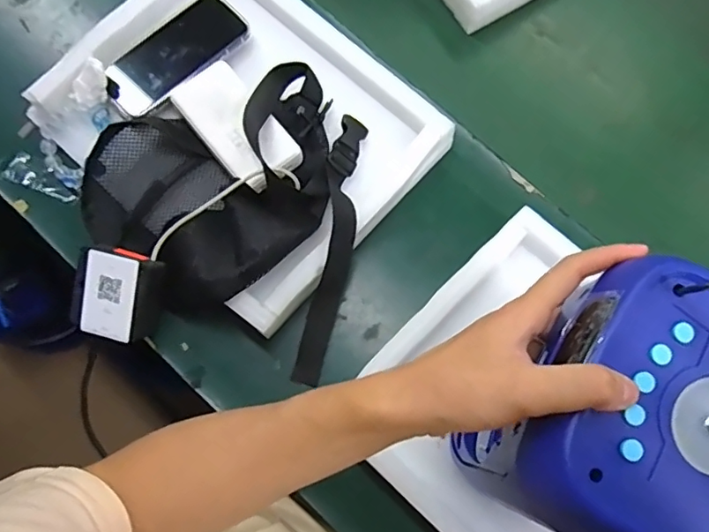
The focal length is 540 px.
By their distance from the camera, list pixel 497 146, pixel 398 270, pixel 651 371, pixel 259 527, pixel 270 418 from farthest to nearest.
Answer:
pixel 497 146 → pixel 398 270 → pixel 259 527 → pixel 270 418 → pixel 651 371

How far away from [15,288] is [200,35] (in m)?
0.856

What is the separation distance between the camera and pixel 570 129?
0.639m

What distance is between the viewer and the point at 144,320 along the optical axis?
535 millimetres

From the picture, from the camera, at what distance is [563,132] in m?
0.641

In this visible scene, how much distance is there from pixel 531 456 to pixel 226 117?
17.17 inches

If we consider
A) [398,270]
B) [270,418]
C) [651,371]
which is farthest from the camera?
[398,270]

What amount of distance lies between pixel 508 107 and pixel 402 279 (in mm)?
262

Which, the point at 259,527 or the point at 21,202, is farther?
the point at 21,202

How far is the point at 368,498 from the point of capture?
0.503 meters

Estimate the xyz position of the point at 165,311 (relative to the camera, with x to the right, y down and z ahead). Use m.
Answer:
(-0.189, 0.047, 0.544)

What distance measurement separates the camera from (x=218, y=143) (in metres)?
0.549

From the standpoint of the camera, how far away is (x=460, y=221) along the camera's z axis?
1.906 ft

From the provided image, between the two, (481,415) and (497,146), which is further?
(497,146)

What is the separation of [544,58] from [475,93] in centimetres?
8.6

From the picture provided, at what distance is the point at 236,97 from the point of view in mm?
574

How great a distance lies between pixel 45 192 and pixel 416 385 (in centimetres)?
48.5

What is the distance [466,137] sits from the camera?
605 millimetres

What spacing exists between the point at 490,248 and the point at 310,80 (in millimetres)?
250

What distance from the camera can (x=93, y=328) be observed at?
0.519m

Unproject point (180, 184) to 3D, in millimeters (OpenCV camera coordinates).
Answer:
(-178, -82, 568)

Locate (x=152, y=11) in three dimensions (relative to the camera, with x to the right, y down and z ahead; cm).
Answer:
(-21.6, -27.2, 61.4)

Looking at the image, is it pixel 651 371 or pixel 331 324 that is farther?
pixel 331 324
